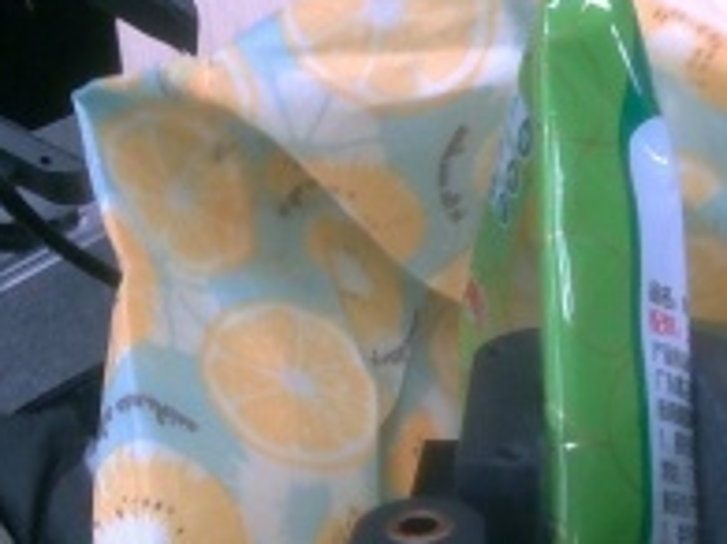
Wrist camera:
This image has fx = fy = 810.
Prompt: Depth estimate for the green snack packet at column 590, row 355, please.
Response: 0.080 metres

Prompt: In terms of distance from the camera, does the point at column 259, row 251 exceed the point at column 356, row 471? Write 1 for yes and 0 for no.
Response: 1

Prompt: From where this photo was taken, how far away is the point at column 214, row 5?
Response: 0.486 metres

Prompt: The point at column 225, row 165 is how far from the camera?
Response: 0.242 metres

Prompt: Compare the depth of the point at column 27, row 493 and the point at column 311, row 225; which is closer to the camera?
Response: The point at column 311, row 225

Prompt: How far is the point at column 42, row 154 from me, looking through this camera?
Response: 0.267 metres

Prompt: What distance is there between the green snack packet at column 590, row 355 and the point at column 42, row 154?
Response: 0.224 metres

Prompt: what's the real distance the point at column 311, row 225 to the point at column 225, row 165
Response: 0.029 metres

